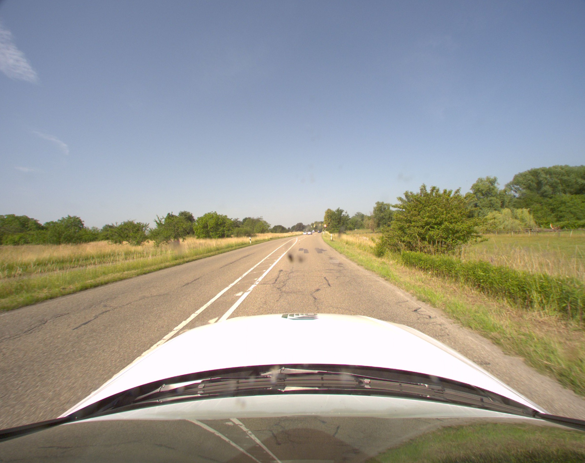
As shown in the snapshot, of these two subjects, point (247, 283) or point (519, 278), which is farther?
point (247, 283)

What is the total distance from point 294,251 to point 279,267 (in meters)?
7.08

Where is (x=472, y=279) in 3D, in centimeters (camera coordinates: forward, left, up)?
(607, -486, -135)

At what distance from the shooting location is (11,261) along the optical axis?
11329mm

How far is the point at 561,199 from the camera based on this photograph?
7458 centimetres

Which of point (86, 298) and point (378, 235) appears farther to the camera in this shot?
point (378, 235)

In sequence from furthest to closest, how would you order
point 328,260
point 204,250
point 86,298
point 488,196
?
point 488,196, point 204,250, point 328,260, point 86,298

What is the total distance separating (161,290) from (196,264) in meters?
5.38

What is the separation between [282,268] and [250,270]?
4.30 ft

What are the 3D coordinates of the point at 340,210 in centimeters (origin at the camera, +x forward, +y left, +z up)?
(4775, -966, 430)

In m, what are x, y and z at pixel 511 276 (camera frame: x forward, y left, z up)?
(4.77, -4.68, -0.99)

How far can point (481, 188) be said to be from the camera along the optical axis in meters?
76.8

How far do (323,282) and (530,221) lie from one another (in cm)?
7165

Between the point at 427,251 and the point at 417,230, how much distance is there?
104 centimetres

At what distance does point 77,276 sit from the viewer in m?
8.67

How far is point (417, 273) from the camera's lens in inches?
310

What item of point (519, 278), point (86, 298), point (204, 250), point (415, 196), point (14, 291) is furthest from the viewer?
point (204, 250)

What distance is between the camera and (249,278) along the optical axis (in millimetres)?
7183

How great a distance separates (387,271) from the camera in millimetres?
7156

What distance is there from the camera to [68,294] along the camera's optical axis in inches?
227

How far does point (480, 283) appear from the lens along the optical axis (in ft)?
18.4

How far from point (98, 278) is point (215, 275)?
13.7ft

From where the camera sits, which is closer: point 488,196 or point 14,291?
point 14,291
